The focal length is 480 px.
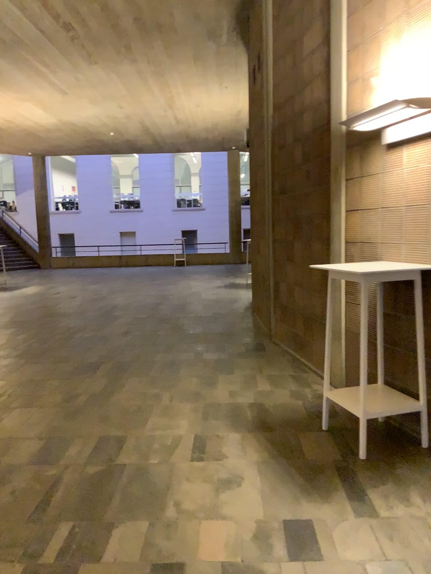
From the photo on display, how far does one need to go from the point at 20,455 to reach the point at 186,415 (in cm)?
121

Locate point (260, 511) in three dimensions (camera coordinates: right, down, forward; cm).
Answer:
(23, 118, 244)

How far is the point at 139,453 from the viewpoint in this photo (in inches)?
122

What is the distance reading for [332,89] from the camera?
3.99 metres

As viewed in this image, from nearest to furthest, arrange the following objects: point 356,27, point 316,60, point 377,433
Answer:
1. point 377,433
2. point 356,27
3. point 316,60

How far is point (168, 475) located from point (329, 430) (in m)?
1.21

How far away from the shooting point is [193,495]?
2592 mm

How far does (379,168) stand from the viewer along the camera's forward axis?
11.4ft

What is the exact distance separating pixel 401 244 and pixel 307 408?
4.82 feet

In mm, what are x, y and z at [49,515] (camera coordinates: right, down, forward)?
(-844, 1203, 2441)

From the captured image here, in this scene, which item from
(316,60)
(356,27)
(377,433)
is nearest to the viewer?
(377,433)

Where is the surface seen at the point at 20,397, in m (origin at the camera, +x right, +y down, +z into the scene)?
(-1.70, 1.02, 4.17)

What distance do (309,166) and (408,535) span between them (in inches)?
131

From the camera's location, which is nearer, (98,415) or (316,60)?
(98,415)

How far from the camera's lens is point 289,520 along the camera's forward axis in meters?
2.36

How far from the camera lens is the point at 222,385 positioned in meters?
4.39

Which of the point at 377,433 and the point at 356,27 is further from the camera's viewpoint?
the point at 356,27

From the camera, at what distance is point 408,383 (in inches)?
130

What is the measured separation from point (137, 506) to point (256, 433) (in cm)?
111

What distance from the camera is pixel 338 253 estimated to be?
13.3 ft

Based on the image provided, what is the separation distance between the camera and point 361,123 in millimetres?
3145

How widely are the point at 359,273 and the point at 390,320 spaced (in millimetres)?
680
